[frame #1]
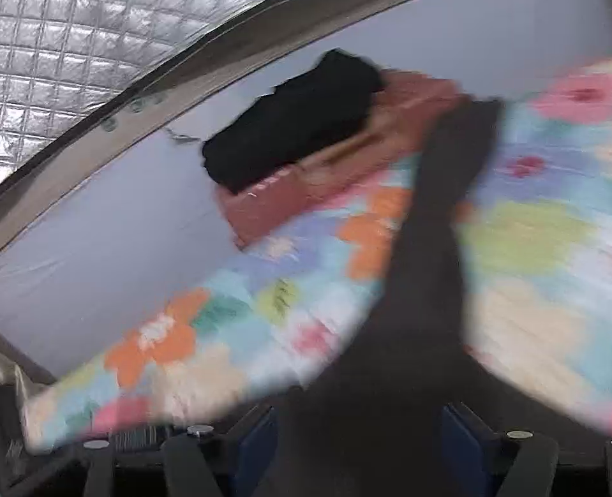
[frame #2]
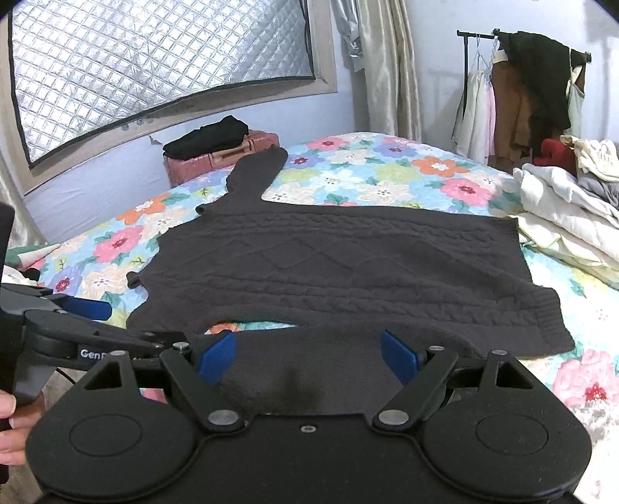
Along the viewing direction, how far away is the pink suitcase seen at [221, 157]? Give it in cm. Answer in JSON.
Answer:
{"estimate_cm": 95.7}
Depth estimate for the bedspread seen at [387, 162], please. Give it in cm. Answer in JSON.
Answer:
{"estimate_cm": 84.1}
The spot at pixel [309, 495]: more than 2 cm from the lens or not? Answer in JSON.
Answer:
{"estimate": true}
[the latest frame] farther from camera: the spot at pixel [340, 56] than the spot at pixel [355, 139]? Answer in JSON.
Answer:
{"estimate": true}
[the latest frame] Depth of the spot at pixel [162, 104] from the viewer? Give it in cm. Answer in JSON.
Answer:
{"estimate_cm": 90.0}
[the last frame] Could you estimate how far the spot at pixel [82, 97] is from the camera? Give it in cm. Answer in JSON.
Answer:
{"estimate_cm": 69.1}
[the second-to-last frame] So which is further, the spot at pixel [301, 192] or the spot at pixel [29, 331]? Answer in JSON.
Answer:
{"estimate": "spot at pixel [29, 331]"}
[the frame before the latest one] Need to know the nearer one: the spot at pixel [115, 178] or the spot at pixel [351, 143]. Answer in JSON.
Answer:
{"estimate": "spot at pixel [351, 143]"}
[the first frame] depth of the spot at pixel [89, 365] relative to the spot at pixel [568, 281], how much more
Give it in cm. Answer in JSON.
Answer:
{"estimate_cm": 28.5}
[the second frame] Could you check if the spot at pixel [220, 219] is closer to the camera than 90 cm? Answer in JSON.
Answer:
{"estimate": true}
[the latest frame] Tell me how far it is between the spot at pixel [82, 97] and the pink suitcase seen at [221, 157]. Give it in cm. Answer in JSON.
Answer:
{"estimate_cm": 63.2}
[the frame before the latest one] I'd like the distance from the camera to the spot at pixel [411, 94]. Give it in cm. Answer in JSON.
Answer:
{"estimate_cm": 73.1}
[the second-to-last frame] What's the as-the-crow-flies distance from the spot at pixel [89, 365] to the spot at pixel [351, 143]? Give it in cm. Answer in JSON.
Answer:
{"estimate_cm": 52.2}
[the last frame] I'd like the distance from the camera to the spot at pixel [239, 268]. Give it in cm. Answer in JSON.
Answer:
{"estimate_cm": 49.5}
